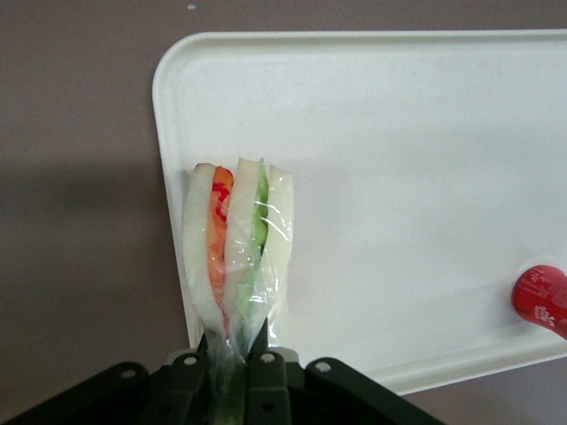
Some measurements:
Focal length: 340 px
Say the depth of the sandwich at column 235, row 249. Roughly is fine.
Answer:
138 millimeters.
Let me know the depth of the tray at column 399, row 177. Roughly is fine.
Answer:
It's about 244 millimeters away.
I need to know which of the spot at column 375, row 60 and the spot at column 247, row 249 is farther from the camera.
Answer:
The farther one is the spot at column 375, row 60.
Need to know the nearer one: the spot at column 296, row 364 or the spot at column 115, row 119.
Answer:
It's the spot at column 296, row 364.
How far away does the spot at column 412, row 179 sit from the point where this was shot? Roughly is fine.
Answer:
246 millimeters, roughly.
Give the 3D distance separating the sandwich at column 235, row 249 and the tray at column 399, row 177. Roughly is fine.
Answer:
Looks like 152 millimeters.
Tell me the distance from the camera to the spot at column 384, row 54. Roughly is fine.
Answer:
Somewhere near 223 millimeters.
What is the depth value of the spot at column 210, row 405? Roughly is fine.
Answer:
That's 119 millimeters.
